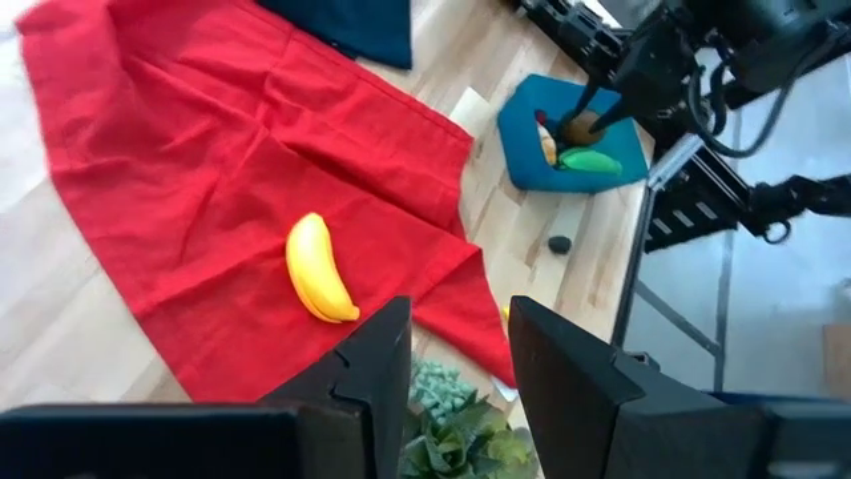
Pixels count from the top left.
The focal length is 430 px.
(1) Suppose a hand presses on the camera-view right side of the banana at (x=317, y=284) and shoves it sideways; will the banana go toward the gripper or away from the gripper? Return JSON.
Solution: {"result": "away from the gripper"}
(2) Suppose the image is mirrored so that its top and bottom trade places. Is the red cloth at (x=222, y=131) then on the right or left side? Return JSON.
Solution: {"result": "left"}
